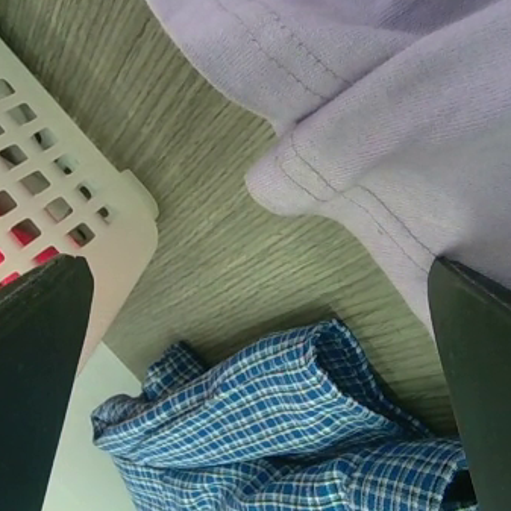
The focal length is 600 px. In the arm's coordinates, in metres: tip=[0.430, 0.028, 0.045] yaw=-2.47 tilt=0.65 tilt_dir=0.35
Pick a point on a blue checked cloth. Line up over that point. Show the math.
Blue checked cloth: pixel (276, 451)
Where the gripper would land: (323, 205)
Gap right in the picture ≈ 0.001 m
Gap up in the picture ≈ -0.105 m
Picture right, in the arm's axes = (cos(yaw), sin(yaw)) = (cos(-2.47), sin(-2.47)) = (-0.783, -0.622)
Picture up, in the arm's axes = (-sin(yaw), cos(yaw)) = (0.622, -0.783)
Move = gap right × picture right + gap up × picture up = 0.001 × (-0.783, -0.622) + (-0.105) × (0.622, -0.783) = (-0.066, 0.082) m
Target = tip + move = (0.430, 0.028) + (-0.066, 0.082) = (0.364, 0.110) m
Length of the move = √((-0.066)² + 0.082²) = 0.105 m
Lined up before the move (within 0.02 m)? 0.105 ≥ 0.02, so no
